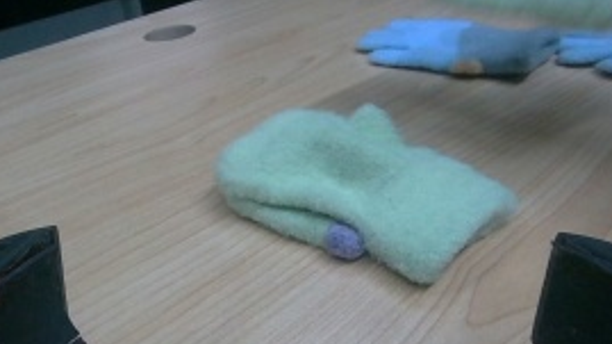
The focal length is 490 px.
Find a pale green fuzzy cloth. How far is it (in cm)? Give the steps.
Location: (319, 169)
Endpoints: (249, 133), (474, 239)
Size in the image = √((474 - 249)² + (239 - 133)²) = 249 px
Actual size ≈ 10.3 cm
Distance from the camera = focal length · actual size / size in the image = 490 · 10.3 / 249 = 20.3 cm
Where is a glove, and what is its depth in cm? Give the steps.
Location: (458, 46)
Endpoints: (360, 38), (548, 55)
Size in the image = √((548 - 360)² + (55 - 38)²) = 189 px
Actual size ≈ 12.5 cm
Distance from the camera = focal length · actual size / size in the image = 490 · 12.5 / 189 = 32.4 cm
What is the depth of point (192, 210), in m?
0.225
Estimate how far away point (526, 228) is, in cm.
19.0
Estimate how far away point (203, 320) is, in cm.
17.2
